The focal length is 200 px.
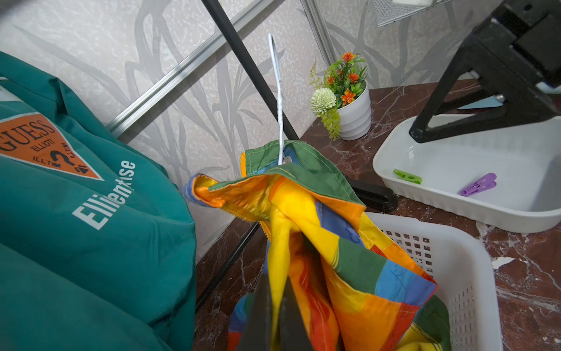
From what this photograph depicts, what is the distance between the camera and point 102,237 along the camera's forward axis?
18.4 cm

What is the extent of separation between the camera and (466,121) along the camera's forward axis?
0.15 metres

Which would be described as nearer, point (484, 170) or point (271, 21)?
point (484, 170)

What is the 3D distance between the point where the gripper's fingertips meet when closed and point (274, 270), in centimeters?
1.7

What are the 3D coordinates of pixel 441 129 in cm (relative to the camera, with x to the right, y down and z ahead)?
(14.0, -3.6, 17.0)

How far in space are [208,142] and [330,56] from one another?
1.791 ft

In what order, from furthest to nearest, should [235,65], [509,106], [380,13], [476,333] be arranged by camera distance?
[235,65] > [380,13] > [476,333] > [509,106]

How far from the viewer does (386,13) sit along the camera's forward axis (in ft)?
1.51

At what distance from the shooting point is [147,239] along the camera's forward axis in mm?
217

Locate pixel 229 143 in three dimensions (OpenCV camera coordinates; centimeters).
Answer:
(-15.9, -9.2, 62.9)

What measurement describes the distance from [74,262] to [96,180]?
110 mm

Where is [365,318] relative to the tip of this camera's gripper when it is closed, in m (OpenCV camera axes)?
(0.046, 0.022, 0.010)

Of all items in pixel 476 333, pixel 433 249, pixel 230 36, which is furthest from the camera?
pixel 230 36

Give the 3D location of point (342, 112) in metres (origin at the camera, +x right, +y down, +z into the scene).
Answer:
(0.158, -0.146, 0.495)

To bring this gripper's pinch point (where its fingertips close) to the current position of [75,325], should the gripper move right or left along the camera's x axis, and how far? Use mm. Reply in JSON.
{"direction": "left", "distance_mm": 114}

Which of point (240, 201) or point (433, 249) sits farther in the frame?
point (433, 249)

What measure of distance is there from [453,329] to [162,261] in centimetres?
34.5

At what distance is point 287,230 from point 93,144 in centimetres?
36.5

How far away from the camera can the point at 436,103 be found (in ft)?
0.53

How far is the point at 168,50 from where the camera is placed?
492 mm

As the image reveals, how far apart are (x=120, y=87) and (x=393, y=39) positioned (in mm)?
744

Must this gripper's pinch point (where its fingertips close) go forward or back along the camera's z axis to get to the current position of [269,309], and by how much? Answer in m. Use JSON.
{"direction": "back", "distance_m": 0.024}

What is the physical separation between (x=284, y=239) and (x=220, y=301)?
47.8 centimetres

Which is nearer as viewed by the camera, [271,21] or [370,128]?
[370,128]

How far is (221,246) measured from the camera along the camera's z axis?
0.59 m

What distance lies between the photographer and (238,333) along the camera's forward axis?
0.11 meters

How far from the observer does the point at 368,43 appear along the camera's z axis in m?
0.64
